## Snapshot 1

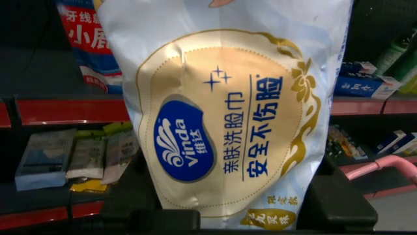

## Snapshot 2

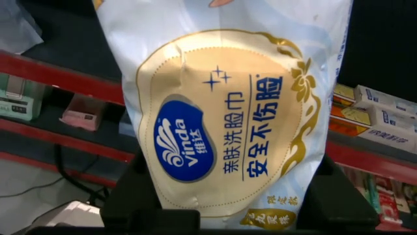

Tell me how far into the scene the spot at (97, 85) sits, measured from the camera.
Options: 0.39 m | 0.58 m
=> 0.39 m
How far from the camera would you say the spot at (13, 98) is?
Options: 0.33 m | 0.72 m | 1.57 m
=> 0.72 m
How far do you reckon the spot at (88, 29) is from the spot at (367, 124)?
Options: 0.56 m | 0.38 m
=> 0.56 m
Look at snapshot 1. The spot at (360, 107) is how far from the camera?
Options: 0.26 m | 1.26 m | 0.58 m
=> 0.58 m
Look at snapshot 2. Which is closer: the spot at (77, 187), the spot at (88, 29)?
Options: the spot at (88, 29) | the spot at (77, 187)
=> the spot at (88, 29)
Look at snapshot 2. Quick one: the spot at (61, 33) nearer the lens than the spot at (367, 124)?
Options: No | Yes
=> No
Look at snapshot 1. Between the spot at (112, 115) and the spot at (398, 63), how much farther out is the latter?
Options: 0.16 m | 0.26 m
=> 0.26 m
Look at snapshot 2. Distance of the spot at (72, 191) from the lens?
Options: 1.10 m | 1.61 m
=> 1.10 m
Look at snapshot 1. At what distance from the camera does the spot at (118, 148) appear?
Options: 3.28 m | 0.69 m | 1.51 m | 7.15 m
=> 0.69 m
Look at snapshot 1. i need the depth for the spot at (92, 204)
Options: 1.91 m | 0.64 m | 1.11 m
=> 0.64 m
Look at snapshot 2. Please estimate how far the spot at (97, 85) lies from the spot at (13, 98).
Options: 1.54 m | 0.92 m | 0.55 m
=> 0.55 m
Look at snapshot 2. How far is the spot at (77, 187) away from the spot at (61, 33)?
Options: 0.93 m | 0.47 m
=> 0.93 m
